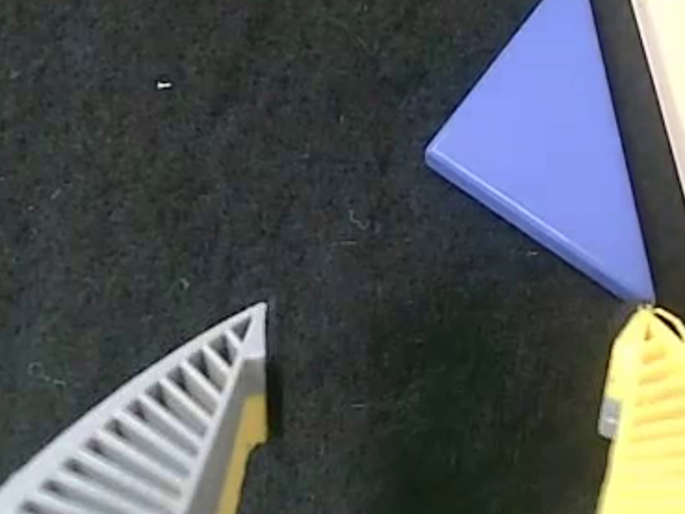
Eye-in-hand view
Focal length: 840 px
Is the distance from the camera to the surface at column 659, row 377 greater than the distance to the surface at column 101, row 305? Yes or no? no
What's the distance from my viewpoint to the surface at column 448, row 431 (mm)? 147 millimeters
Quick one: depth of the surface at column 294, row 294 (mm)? 155 millimeters
